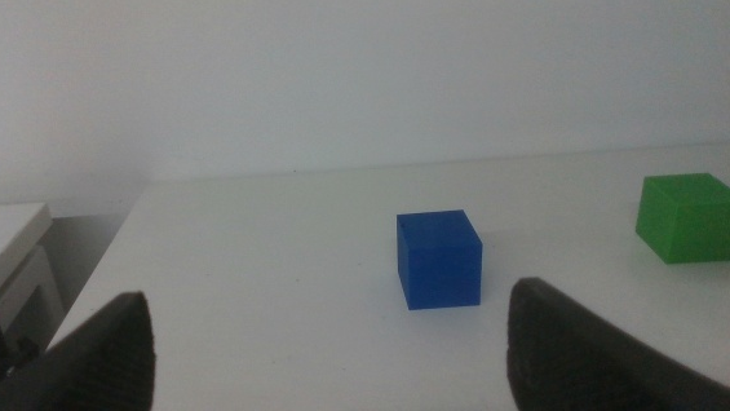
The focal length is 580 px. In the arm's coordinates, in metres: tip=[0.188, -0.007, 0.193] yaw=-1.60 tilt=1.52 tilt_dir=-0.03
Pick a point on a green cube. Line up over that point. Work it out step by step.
Green cube: at (682, 225)
Where the gripper would land: below the picture
Gap right in the picture ≈ 0.261 m
Gap up in the picture ≈ 0.289 m
Picture right, in the arm's axes = (cos(yaw), sin(yaw)) = (cos(-1.60), sin(-1.60)) = (-0.029, -1.000)
Picture up, in the arm's axes = (-sin(yaw), cos(yaw)) = (1.000, -0.029)
Move = gap right × picture right + gap up × picture up = 0.261 × (-0.029, -1.000) + 0.289 × (1.000, -0.029) = (0.281, -0.269) m
Target = tip + move = (0.188, -0.007) + (0.281, -0.269) = (0.469, -0.276) m
Distance to move = √(0.281² + (-0.269)²) = 0.389 m
Lined up before the move (within 0.02 m)? 0.389 ≥ 0.02, so no
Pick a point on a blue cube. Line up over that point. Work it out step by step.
Blue cube: at (438, 242)
Where the gripper would land: below the picture
Gap right in the picture ≈ 0.074 m
Gap up in the picture ≈ 0.258 m
Picture right, in the arm's axes = (cos(yaw), sin(yaw)) = (cos(-1.60), sin(-1.60)) = (-0.029, -1.000)
Picture up, in the arm's axes = (-sin(yaw), cos(yaw)) = (1.000, -0.029)
Move = gap right × picture right + gap up × picture up = 0.074 × (-0.029, -1.000) + 0.258 × (1.000, -0.029) = (0.256, -0.081) m
Target = tip + move = (0.188, -0.007) + (0.256, -0.081) = (0.444, -0.088) m
Distance to move = √(0.256² + (-0.081)²) = 0.269 m
Lined up before the move (within 0.02 m)? 0.269 ≥ 0.02, so no
